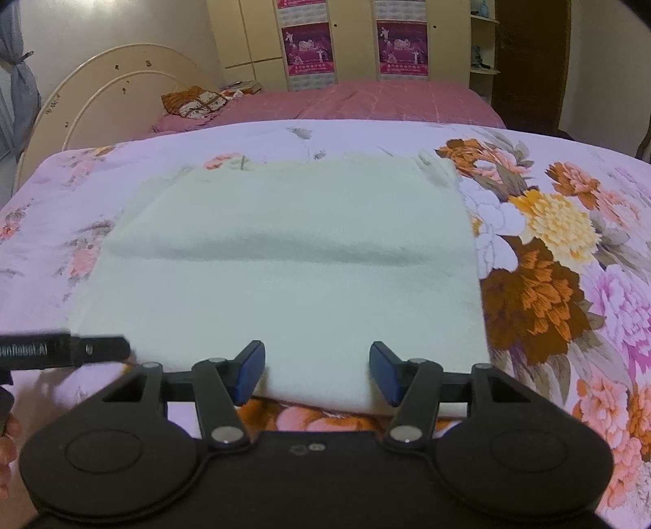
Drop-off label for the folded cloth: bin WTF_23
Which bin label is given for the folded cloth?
The folded cloth should go in bin WTF_23.
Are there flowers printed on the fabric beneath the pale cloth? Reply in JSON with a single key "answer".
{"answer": "yes"}
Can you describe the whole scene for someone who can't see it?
A black two-fingered gripper is held over a pale cloth spread flat on a floral fabric. Behind it are a pink-covered bed with a curved cream headboard and some yellowish cupboards with calendars or posters on them. A dark door stands at the back on the right.
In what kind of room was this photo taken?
A bedroom
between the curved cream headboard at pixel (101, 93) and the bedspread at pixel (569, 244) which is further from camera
The curved cream headboard.
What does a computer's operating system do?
It manages the computer's hardware and lets other programs run on it.
